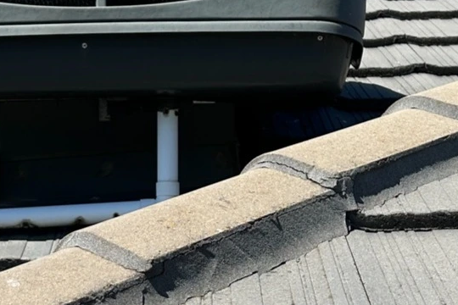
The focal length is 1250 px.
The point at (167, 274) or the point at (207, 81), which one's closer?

the point at (167, 274)

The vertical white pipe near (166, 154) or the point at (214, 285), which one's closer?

the point at (214, 285)

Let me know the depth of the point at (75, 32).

8.3 feet

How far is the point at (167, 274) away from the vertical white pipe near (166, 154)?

2.6 feet

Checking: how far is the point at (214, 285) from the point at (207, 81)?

2.3 feet

